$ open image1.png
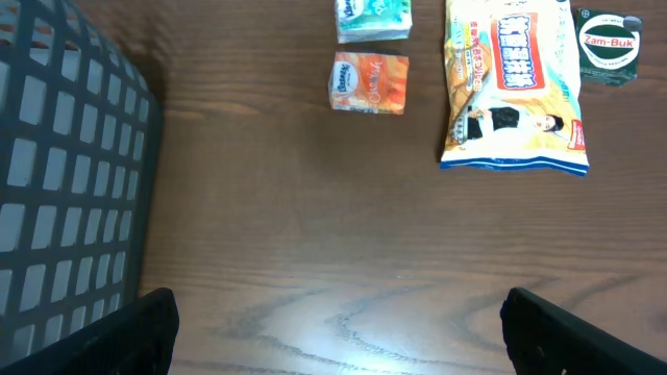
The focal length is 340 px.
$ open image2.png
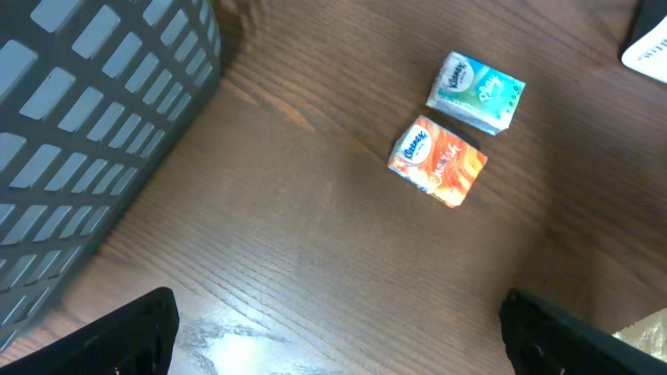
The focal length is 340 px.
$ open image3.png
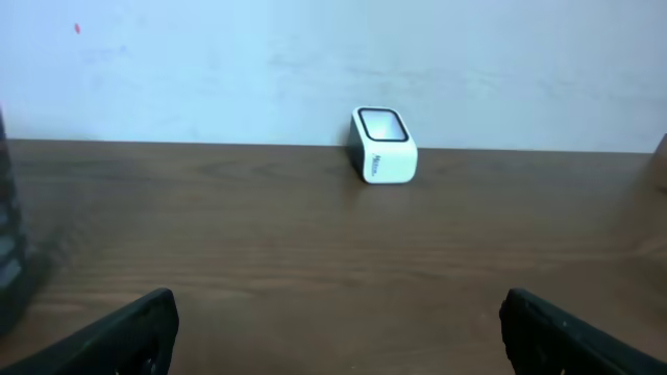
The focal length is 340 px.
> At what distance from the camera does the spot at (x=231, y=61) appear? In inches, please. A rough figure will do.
21
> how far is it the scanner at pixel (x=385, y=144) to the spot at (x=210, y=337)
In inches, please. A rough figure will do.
14
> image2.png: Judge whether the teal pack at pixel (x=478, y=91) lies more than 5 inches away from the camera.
Yes
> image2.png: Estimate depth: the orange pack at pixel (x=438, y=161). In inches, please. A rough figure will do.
12
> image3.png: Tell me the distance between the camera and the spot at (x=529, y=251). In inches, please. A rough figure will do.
17
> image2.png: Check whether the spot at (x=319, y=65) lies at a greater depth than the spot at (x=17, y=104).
Yes
